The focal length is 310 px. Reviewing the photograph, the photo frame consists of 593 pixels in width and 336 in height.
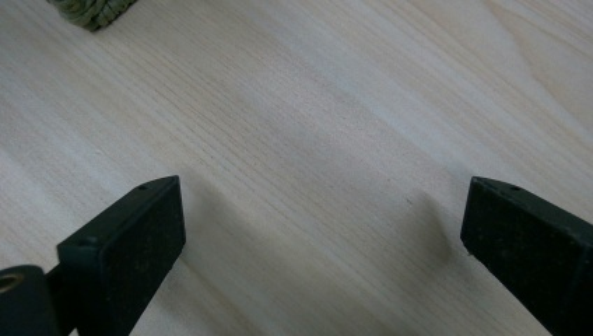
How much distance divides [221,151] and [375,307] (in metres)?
0.074

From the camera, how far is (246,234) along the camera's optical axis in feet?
0.338

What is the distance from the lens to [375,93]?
0.114m

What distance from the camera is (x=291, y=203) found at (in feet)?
0.345

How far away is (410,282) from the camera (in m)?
0.101

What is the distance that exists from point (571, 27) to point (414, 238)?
0.109m

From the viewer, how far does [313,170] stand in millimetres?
108

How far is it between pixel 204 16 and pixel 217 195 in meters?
0.071

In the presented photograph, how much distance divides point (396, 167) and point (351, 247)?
1.28 inches

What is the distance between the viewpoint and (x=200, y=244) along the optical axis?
102 millimetres

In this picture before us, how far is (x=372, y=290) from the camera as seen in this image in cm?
10.1

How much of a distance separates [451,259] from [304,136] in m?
0.066

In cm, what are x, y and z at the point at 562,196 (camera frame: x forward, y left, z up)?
(10.9, -9.6, -1.0)

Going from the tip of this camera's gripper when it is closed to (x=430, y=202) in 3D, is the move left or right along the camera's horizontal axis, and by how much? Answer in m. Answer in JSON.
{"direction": "right", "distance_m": 0.038}

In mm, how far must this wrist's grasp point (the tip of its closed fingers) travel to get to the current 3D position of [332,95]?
34

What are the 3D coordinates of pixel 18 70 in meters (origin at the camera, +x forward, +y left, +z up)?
(0.112, 0.103, 0.036)

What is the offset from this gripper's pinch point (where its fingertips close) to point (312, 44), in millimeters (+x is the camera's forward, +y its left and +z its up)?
(5, 2, 54)

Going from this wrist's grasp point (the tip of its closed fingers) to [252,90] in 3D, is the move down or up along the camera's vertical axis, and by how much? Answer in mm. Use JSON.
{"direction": "up", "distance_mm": 35}

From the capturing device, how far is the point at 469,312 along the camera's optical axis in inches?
3.94

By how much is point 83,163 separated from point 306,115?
81mm

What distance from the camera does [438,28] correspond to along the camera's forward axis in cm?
12.0

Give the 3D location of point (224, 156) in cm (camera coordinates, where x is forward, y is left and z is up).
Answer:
(10.8, 2.5, 0.4)
